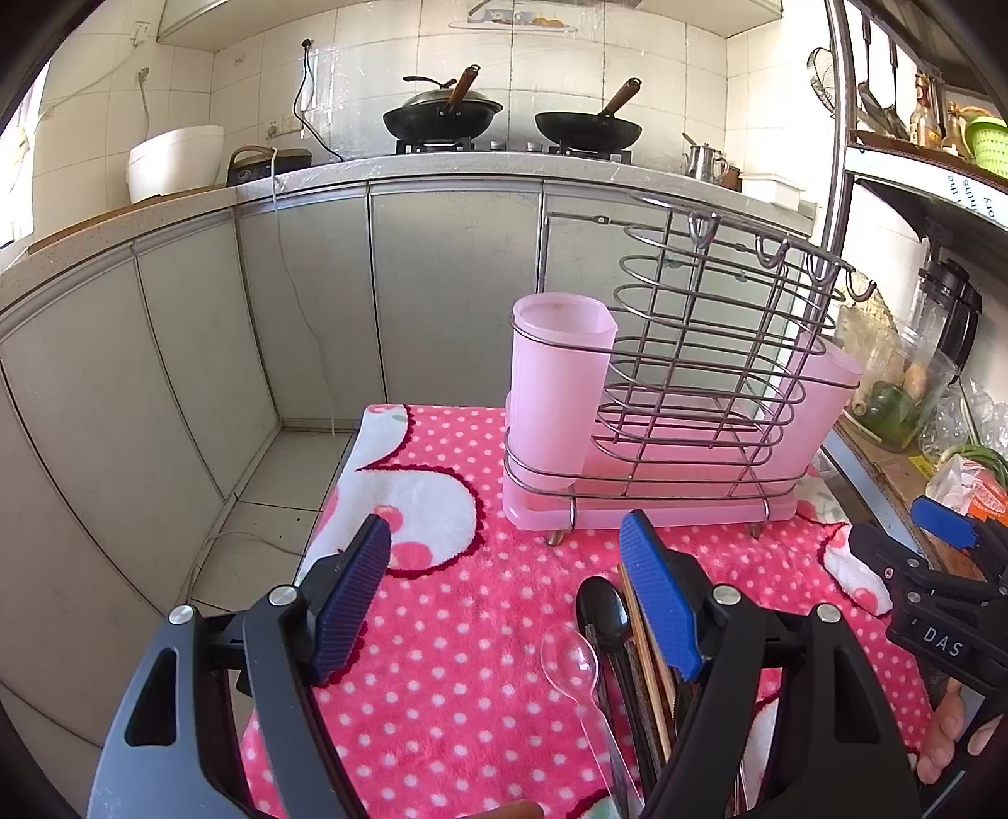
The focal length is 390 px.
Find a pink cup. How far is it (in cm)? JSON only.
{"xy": [558, 385], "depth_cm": 21.7}
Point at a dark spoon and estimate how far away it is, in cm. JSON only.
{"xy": [600, 604], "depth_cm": 23.1}
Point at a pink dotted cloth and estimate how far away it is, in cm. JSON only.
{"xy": [446, 717], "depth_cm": 17.0}
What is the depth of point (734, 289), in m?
0.870
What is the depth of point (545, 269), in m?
0.855
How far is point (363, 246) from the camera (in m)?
0.805
